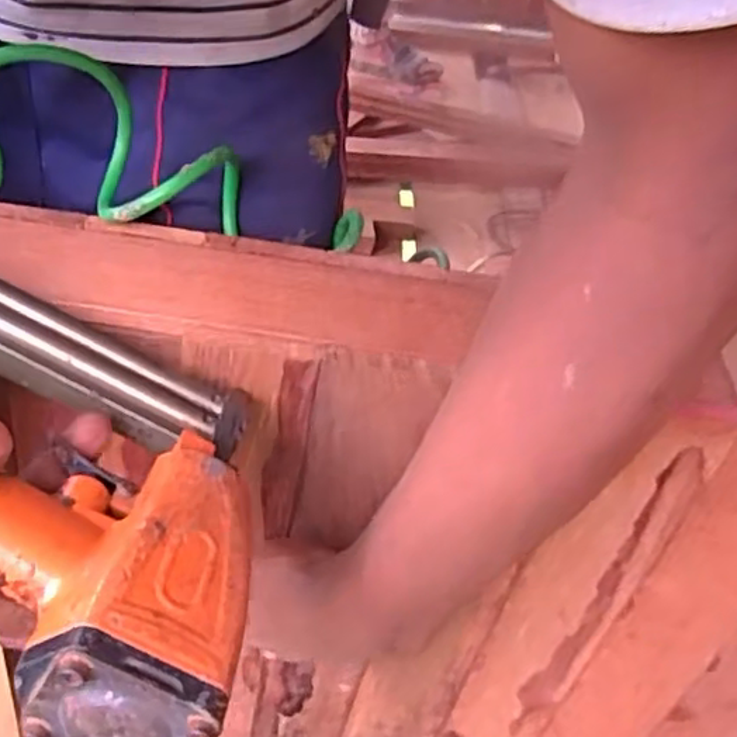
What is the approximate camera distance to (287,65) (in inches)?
18.88

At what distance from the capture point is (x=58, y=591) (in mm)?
271

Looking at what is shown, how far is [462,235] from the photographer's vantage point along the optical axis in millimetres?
1812

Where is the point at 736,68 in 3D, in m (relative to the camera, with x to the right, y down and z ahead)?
(0.088, -0.074, 0.213)

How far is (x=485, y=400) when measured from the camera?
0.982ft

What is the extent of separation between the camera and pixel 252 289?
16.64 inches

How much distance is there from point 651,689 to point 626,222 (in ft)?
1.344

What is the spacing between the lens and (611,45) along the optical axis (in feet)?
0.726

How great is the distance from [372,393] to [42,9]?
27.4cm

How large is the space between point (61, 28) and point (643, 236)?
1.159 feet

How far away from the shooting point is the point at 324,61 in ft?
1.644

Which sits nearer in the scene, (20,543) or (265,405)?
(20,543)

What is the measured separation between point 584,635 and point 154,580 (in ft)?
1.096

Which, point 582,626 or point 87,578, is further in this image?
point 582,626

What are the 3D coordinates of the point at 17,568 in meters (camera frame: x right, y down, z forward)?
(-0.118, 0.067, 0.270)

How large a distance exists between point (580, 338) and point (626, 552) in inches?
9.51

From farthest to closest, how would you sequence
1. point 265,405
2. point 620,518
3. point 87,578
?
point 620,518
point 265,405
point 87,578

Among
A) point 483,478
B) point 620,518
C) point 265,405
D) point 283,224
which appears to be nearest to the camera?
point 483,478

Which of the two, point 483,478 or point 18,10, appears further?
point 18,10

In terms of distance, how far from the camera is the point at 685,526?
46.0 cm

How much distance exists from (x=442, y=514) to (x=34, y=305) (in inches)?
7.74

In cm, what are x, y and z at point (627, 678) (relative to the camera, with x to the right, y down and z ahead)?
(15.6, 19.1, 55.6)

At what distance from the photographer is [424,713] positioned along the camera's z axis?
604 mm
